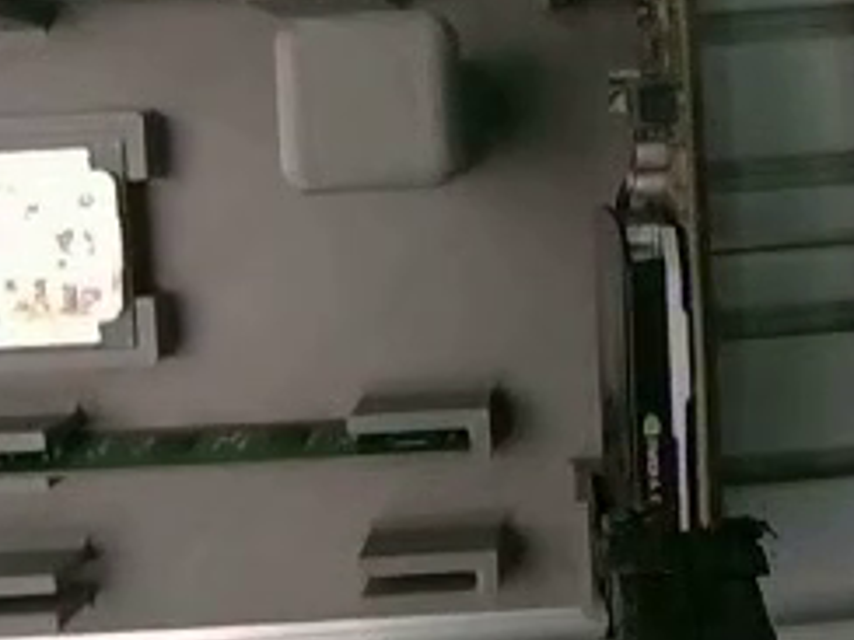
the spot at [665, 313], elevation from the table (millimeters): 80
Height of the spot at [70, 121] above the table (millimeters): 19
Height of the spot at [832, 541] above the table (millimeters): 0
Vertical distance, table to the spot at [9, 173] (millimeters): 22
